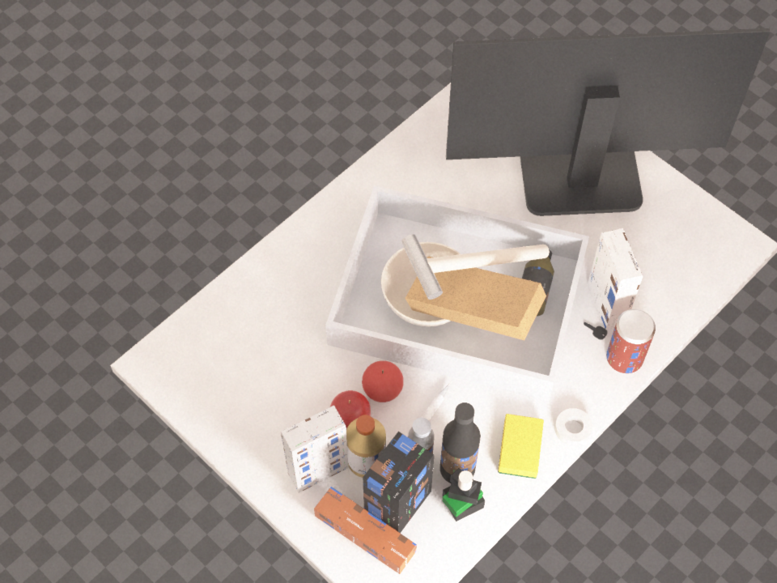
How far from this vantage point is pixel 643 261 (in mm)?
2377

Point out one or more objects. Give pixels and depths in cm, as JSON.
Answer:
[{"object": "marker", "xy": [435, 403], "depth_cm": 221.9}, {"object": "box", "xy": [398, 482], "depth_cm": 199.3}]

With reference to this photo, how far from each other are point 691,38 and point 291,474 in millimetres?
972

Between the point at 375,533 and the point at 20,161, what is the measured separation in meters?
1.92

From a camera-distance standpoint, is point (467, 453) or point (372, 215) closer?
point (467, 453)

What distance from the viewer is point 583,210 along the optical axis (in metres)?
2.42

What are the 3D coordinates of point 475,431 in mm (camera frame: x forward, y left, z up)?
(2031, -136, -220)

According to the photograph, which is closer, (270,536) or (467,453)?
(467,453)

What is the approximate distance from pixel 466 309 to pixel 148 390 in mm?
569

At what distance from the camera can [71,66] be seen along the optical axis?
3710mm

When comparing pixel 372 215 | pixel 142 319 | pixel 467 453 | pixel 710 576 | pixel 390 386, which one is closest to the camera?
pixel 467 453

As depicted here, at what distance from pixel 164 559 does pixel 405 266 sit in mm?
1085

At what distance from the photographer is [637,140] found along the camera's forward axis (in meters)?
2.37

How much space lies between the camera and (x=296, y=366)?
2270 mm

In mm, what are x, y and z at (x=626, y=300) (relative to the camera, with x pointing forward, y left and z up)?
(2224, -409, -15)

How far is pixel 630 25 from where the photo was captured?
379.0 centimetres

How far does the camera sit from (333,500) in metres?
2.11

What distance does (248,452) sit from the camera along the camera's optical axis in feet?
7.18
